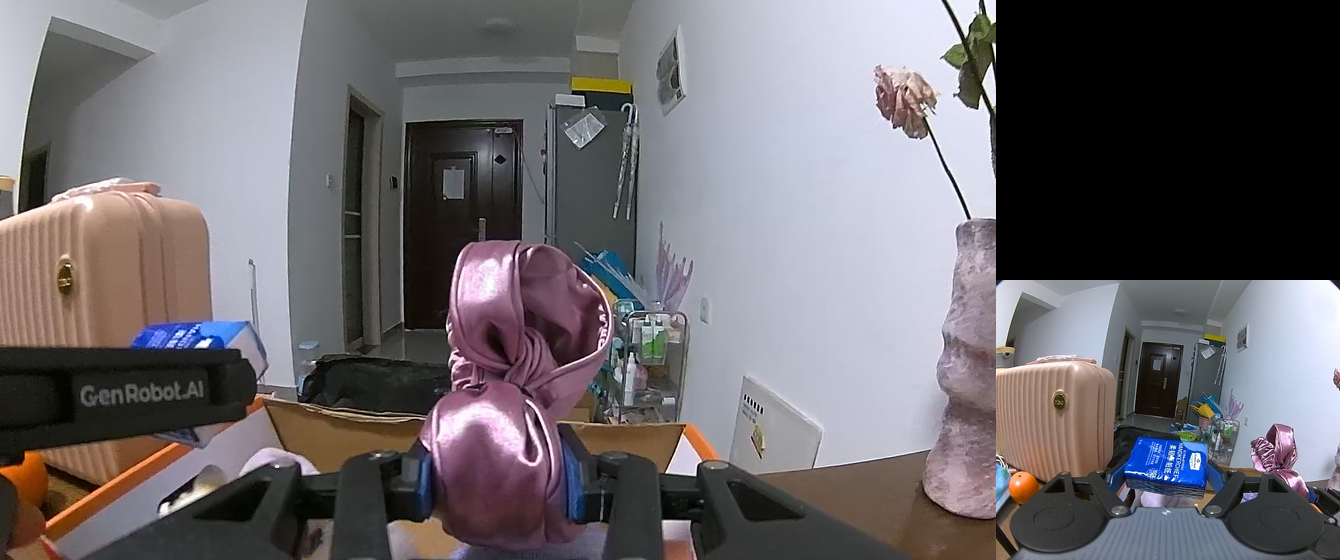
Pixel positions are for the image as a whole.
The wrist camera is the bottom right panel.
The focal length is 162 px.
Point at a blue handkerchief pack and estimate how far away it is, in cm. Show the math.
Position in the image: (1168, 463)
Opposite edges: (1126, 462), (1206, 472)
Size in the image = √((1206 − 1126)² + (472 − 462)²) = 81 px
Physical size ≈ 6.7 cm
Distance from the camera = focal length × physical size / size in the image = 162 × 6.7 / 81 = 13.4 cm
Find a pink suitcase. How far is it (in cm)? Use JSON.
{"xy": [1049, 420], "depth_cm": 20.2}
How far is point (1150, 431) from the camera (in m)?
1.108
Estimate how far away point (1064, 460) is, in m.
0.218
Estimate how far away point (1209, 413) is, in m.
2.304
